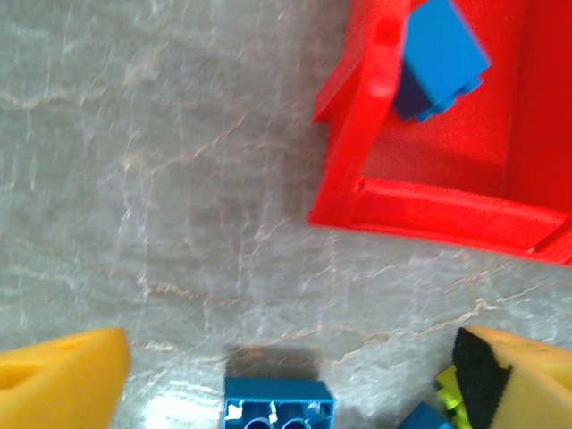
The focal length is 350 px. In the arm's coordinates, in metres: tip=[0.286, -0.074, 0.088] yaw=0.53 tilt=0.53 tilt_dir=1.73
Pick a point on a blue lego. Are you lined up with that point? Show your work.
Blue lego: at (256, 402)
Going straight down, the gripper lands at: (254, 294)
Offset right in the image ≈ -0.001 m
Offset up in the image ≈ -0.045 m
Image right, in the arm's axes = (cos(yaw), sin(yaw)) = (cos(0.53), sin(0.53)) = (0.863, 0.506)
Image up, in the arm's axes = (-sin(yaw), cos(yaw)) = (-0.506, 0.863)
Move = offset right · image right + offset up · image up = -0.001 · (0.863, 0.506) + (-0.045) · (-0.506, 0.863) = (0.022, -0.039) m
Target = tip + move = (0.286, -0.074) + (0.022, -0.039) = (0.308, -0.113) m
Length of the move = √(0.022² + (-0.039)²) = 0.045 m
Lined up (within 0.02 m)? 0.045 ≥ 0.02, so no
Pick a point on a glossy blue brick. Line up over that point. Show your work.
Glossy blue brick: at (422, 415)
Going straight down, the gripper lands at: (254, 294)
Offset right in the image ≈ 0.083 m
Offset up in the image ≈ -0.064 m
Image right, in the arm's axes = (cos(yaw), sin(yaw)) = (cos(0.53), sin(0.53)) = (0.863, 0.506)
Image up, in the arm's axes = (-sin(yaw), cos(yaw)) = (-0.506, 0.863)
Move = offset right · image right + offset up · image up = 0.083 · (0.863, 0.506) + (-0.064) · (-0.506, 0.863) = (0.104, -0.013) m
Target = tip + move = (0.286, -0.074) + (0.104, -0.013) = (0.390, -0.087) m
Length of the move = √(0.104² + (-0.013)²) = 0.105 m
Lined up to begin with (within 0.02 m)? 0.105 ≥ 0.02, so no
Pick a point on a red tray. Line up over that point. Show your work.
Red tray: at (475, 176)
Going straight down, the gripper lands at: (254, 294)
Offset right in the image ≈ 0.117 m
Offset up in the image ≈ 0.058 m
Image right, in the arm's axes = (cos(yaw), sin(yaw)) = (cos(0.53), sin(0.53)) = (0.863, 0.506)
Image up, in the arm's axes = (-sin(yaw), cos(yaw)) = (-0.506, 0.863)
Move = offset right · image right + offset up · image up = 0.117 · (0.863, 0.506) + 0.058 · (-0.506, 0.863) = (0.072, 0.109) m
Target = tip + move = (0.286, -0.074) + (0.072, 0.109) = (0.358, 0.035) m
Length of the move = √(0.072² + 0.109²) = 0.131 m
Lined up to begin with (within 0.02 m)? 0.131 ≥ 0.02, so no
